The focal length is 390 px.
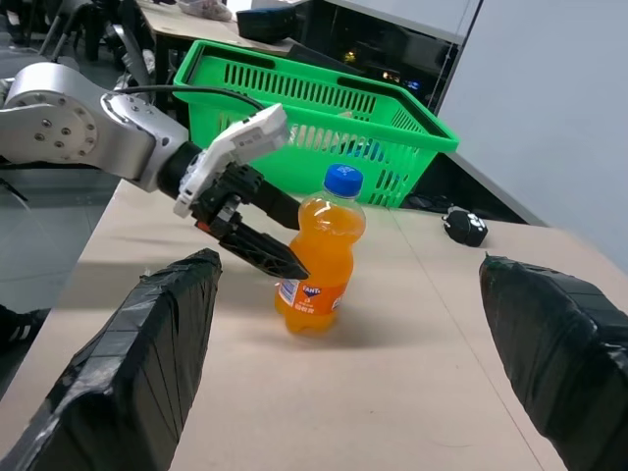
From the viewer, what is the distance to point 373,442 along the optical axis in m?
0.285

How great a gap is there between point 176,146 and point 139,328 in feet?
0.909

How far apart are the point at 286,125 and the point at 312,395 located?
214mm

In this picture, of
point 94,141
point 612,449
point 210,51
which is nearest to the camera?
point 612,449

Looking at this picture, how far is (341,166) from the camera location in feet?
1.000

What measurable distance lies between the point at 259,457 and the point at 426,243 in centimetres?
37.6

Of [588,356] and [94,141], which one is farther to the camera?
[94,141]

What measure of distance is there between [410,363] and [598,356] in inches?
12.37

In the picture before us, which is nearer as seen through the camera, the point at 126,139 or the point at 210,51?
the point at 126,139

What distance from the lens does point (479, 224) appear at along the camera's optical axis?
55.7 cm

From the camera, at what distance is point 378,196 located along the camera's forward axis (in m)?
0.609

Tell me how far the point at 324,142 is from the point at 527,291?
0.497 metres

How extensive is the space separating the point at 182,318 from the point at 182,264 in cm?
1.9

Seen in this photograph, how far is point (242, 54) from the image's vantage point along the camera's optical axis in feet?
2.263

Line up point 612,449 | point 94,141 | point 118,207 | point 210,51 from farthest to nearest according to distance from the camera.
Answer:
point 210,51, point 118,207, point 94,141, point 612,449

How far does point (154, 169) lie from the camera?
0.312 metres

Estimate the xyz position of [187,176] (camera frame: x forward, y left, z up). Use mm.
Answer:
(303, 96, 47)

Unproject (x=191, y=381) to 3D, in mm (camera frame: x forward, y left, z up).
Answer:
(81, 25, -30)

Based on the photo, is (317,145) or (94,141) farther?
(317,145)

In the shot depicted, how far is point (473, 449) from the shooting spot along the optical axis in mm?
298

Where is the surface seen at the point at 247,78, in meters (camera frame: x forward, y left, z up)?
(0.713, 0.116, 0.292)

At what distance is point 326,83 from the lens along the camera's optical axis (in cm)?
74.3

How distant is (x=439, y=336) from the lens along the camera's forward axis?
15.49 inches
